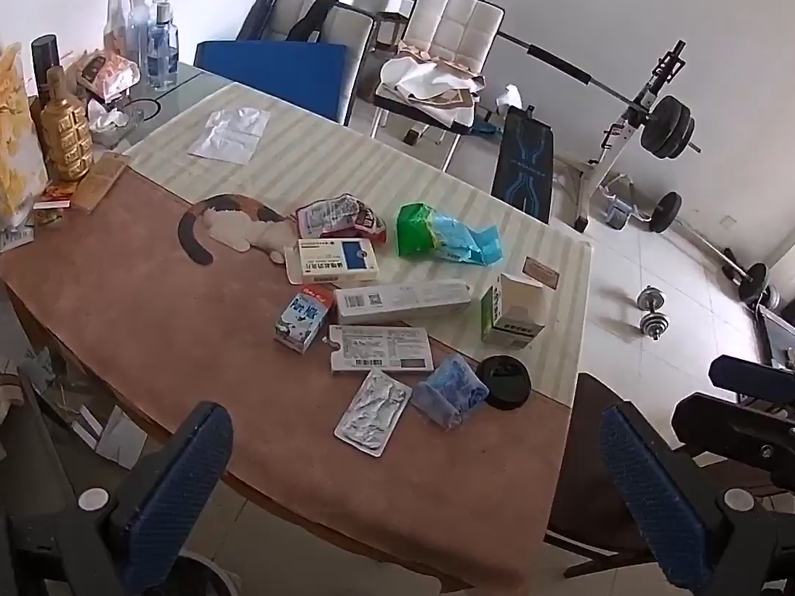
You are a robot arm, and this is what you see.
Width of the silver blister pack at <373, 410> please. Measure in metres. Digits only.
0.064
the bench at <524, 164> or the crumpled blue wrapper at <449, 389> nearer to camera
crumpled blue wrapper
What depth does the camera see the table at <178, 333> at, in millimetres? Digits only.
532
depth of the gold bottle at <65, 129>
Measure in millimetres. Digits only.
537
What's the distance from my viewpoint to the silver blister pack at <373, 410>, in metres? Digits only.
0.550
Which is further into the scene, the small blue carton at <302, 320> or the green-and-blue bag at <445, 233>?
green-and-blue bag
